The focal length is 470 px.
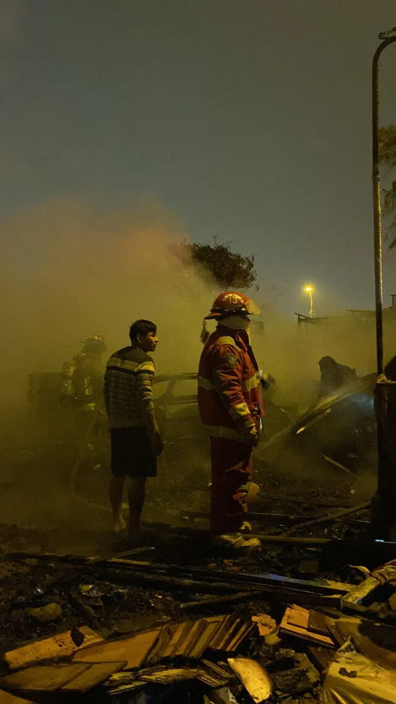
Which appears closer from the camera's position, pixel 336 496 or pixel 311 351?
pixel 336 496

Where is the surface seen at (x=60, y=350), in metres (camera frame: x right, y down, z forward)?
(-4.46, -0.05, 15.41)

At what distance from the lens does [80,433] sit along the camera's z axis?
7793 millimetres

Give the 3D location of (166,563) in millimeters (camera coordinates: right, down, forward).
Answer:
(-234, 1554, 3486)

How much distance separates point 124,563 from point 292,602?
125cm

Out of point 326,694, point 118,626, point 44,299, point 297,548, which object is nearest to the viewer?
point 326,694

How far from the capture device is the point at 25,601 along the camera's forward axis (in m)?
2.94

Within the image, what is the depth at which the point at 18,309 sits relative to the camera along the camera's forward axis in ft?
53.3

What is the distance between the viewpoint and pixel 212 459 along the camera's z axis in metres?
3.69

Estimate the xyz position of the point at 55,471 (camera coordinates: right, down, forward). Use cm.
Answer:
(-200, 167, 667)

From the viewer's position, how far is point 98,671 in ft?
6.73

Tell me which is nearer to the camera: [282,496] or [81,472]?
[282,496]

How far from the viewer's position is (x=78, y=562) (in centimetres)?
340

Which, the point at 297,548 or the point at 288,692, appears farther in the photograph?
the point at 297,548

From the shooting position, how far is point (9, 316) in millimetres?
16141

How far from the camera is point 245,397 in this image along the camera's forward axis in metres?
3.72

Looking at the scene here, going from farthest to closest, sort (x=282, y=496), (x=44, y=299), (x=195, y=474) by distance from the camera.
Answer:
(x=44, y=299), (x=195, y=474), (x=282, y=496)

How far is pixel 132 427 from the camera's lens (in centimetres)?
397

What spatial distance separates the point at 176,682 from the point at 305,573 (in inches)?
56.1

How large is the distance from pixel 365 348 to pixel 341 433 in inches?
464

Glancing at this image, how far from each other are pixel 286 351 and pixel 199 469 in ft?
31.3

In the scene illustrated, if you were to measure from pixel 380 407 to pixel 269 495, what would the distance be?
224 centimetres

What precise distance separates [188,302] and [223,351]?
504 inches
